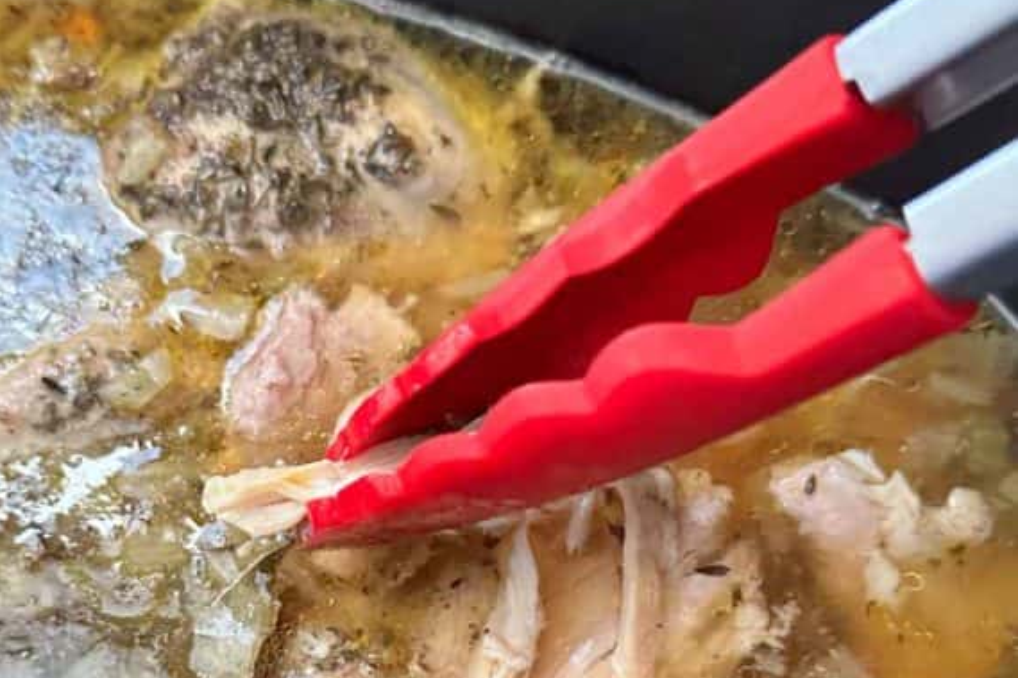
The real-world distance between the silicone tong head near (650, 396) and the surface at (732, 653) is approximately 9 centimetres.
As far as I can tell, the silicone tong head near (650, 396) is 26 centimetres from the camera.
Relative to the camera, the seasoned chicken piece near (627, 671) sits at a depth of 33 centimetres.
The z-distance from the camera to the surface at (562, 47) is 39 centimetres.
A string stretched from the seasoned chicken piece near (627, 671) to the surface at (925, 88) would measure 11 centimetres.
The photo places the surface at (732, 653) at a depth of 34 centimetres.
Relative to the camera, the surface at (925, 88) sits at a depth of 25 centimetres.
